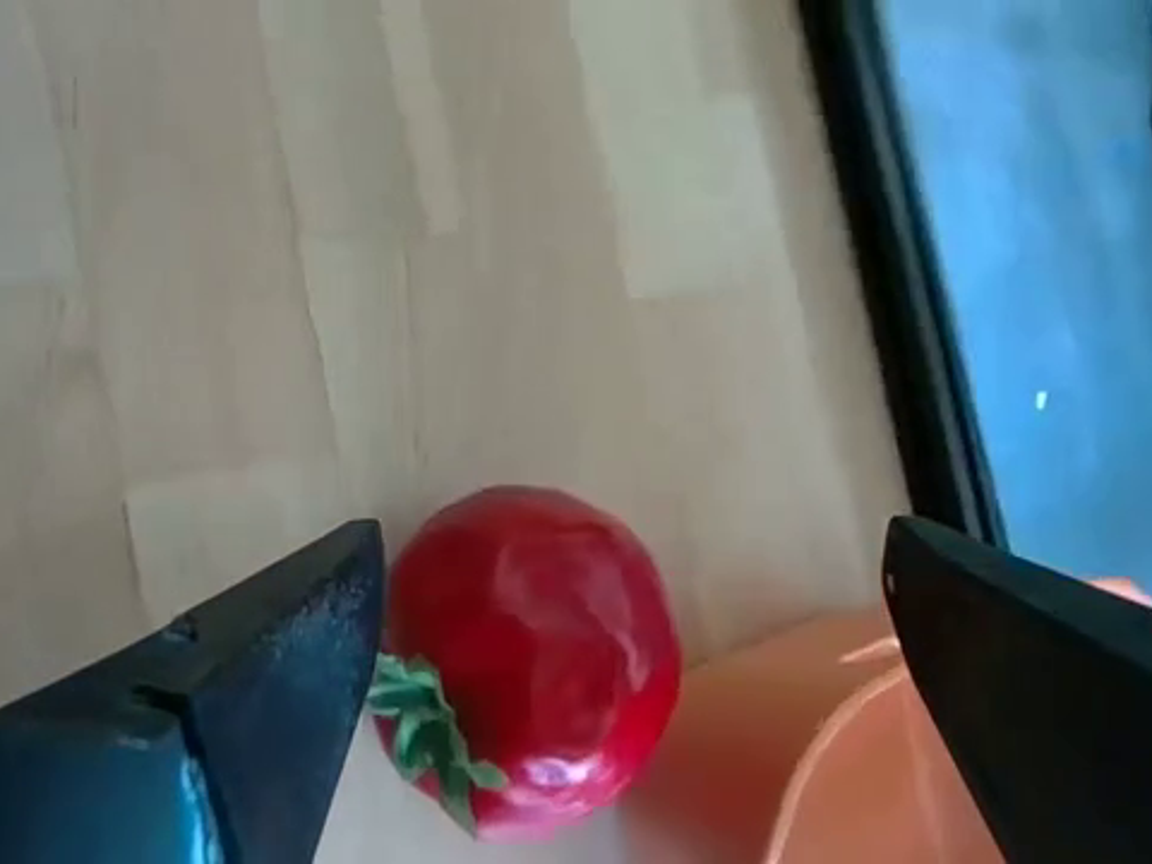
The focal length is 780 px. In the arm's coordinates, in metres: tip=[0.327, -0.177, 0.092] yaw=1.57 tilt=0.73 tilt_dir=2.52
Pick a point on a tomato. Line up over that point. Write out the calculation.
Tomato: pixel (531, 663)
Spot straight below the gripper: (509, 573)
Offset right in the image ≈ 0.003 m
Offset up in the image ≈ -0.016 m
Image right, in the arm's axes = (cos(yaw), sin(yaw)) = (cos(1.57), sin(1.57)) = (0.001, 1.000)
Image up, in the arm's axes = (-sin(yaw), cos(yaw)) = (-1.000, 0.001)
Move = offset right * image right + offset up * image up = 0.003 * (0.001, 1.000) + (-0.016) * (-1.000, 0.001) = (0.016, 0.003) m
New position = tip + move = (0.327, -0.177) + (0.016, 0.003) = (0.343, -0.174) m
Length of the move = sqrt(0.016^2 + 0.003^2) = 0.016 m
Lined up already (within 0.02 m)? 0.016 < 0.02, so yes
